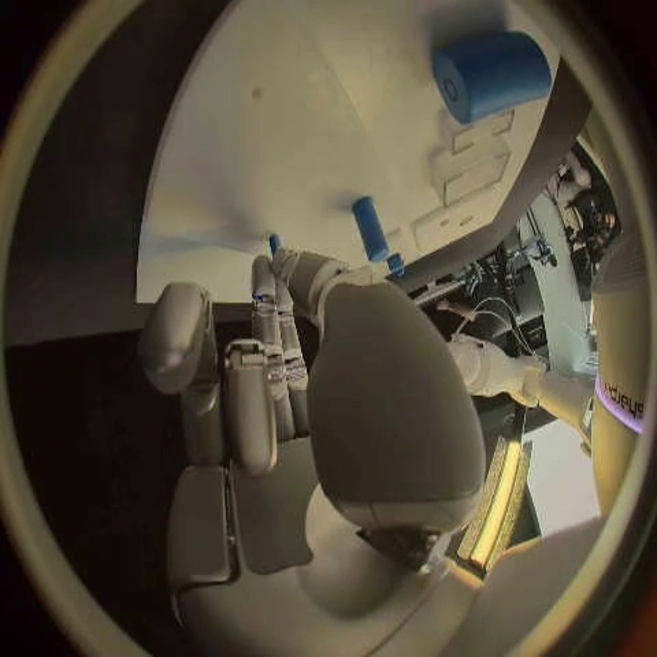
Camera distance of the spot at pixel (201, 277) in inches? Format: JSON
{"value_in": 5.7}
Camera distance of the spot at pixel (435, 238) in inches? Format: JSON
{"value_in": 9.8}
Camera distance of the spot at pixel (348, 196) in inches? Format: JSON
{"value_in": 5.1}
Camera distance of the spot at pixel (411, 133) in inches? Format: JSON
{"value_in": 3.4}
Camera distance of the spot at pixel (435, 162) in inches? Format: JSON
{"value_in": 4.2}
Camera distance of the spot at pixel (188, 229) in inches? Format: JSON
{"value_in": 3.7}
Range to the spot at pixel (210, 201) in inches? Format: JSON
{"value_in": 3.4}
